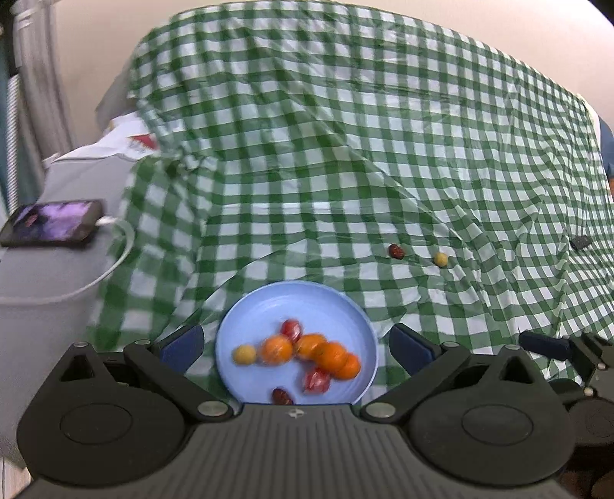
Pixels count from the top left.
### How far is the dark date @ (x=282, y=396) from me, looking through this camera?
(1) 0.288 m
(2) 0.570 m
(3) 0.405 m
(1) 0.288 m

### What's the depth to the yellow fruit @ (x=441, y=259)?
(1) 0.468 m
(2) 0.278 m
(1) 0.468 m

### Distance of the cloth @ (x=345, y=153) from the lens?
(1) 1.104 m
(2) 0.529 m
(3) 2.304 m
(2) 0.529 m

